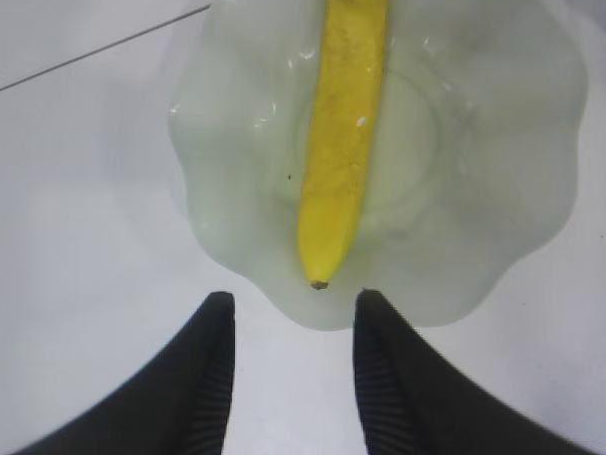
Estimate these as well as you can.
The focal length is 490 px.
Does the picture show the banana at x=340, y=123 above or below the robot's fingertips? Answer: above
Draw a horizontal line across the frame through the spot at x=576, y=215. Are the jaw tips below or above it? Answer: below
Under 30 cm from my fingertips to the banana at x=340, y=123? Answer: yep
